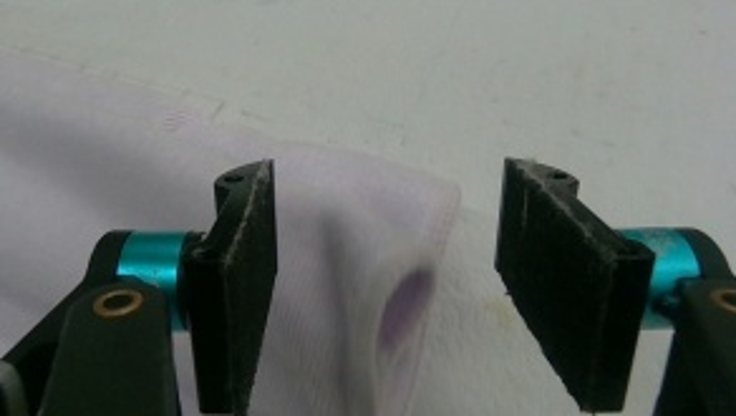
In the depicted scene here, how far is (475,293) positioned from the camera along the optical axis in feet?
0.555

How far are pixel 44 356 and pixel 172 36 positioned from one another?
8.45 inches

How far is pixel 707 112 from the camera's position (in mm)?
199

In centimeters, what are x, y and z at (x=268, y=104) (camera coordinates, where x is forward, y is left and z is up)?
(21.9, 4.0, 4.2)

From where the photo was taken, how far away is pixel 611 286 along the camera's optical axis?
0.241 feet

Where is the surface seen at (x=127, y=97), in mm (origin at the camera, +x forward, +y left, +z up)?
(170, 78, 36)

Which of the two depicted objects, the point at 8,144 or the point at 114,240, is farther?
the point at 8,144

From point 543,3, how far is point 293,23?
0.110 metres

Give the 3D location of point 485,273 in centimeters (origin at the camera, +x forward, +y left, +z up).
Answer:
(17.2, -3.6, -2.0)

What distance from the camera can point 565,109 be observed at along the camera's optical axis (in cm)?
20.5

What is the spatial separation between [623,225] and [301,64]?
0.453 feet

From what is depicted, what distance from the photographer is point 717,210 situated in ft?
0.584

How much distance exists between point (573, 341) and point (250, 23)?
0.214 metres

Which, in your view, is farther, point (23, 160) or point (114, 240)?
point (23, 160)

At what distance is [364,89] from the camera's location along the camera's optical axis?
21.9cm

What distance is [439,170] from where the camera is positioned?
0.637 ft

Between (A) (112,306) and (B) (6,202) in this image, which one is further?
(B) (6,202)

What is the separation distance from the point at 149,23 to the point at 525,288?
0.758 feet

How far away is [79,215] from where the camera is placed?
0.167 metres

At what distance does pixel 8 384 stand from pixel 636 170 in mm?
185

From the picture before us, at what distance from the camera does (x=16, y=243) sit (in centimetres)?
16.7

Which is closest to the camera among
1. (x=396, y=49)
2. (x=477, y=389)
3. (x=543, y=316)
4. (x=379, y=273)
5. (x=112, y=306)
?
(x=112, y=306)

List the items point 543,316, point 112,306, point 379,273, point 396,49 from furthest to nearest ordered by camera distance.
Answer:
point 396,49
point 379,273
point 543,316
point 112,306
